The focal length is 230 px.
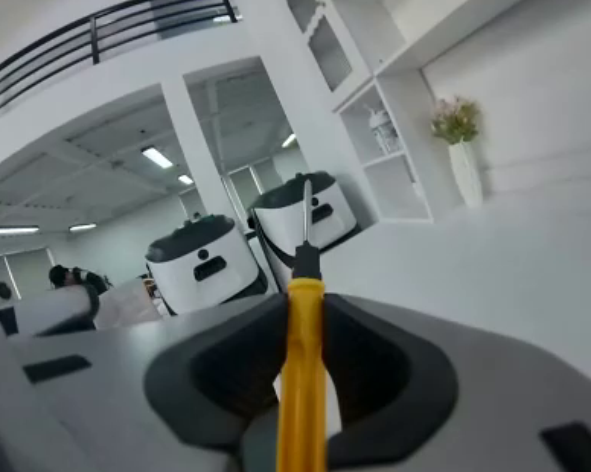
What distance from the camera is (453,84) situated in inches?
22.23

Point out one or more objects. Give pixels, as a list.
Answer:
- yellow handle (300, 382)

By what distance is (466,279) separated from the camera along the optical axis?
0.394m

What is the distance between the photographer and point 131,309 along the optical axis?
4.774ft

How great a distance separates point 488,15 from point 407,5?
33.2 centimetres

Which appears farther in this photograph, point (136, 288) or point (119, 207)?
point (119, 207)

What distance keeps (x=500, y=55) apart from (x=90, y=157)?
4191mm

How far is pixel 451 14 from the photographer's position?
28.6 cm

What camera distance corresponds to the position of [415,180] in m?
0.969

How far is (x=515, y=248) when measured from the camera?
1.211ft

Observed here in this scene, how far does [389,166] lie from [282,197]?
60.3 cm

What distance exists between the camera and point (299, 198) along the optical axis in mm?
1253

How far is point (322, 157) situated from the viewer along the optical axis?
172.3 cm

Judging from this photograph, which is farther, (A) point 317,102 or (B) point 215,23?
(B) point 215,23

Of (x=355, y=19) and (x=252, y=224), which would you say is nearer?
(x=355, y=19)

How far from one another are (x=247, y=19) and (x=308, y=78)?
48.92 inches

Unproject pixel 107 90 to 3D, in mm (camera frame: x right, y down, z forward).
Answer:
(-1711, -1179, 1447)

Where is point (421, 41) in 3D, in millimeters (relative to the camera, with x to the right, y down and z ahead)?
(325, -477, 401)
